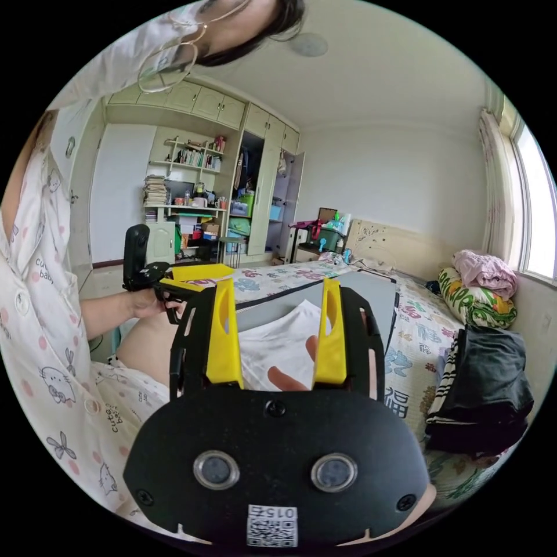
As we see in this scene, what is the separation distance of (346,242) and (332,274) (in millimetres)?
2774

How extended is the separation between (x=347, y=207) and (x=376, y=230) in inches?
45.06

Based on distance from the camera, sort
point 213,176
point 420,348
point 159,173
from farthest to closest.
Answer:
point 213,176, point 159,173, point 420,348

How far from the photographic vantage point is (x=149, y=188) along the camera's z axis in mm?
2688

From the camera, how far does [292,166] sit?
209.11 inches

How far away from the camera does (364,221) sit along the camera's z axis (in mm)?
4091

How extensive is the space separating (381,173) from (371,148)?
36.31 inches

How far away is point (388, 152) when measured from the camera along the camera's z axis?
124.61 inches

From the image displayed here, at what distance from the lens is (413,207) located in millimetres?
3145

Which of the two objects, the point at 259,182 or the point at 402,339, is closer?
the point at 402,339

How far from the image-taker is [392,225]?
11.883 ft

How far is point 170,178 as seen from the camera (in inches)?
140.14

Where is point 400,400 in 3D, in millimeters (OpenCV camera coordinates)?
(520, 497, 476)

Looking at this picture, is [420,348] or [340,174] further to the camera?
[340,174]

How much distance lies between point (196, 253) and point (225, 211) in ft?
5.230

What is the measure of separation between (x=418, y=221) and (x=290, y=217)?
13.594ft

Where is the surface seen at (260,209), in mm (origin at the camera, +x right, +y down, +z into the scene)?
(-606, -2412, 5091)

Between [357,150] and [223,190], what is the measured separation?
4326 millimetres

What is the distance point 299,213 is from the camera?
551.7 centimetres

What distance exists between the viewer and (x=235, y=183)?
14.015 feet

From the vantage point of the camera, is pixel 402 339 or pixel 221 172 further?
pixel 221 172

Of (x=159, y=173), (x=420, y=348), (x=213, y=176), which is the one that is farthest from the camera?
(x=213, y=176)

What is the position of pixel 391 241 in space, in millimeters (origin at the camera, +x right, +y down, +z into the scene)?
(2975, -1105, 3651)
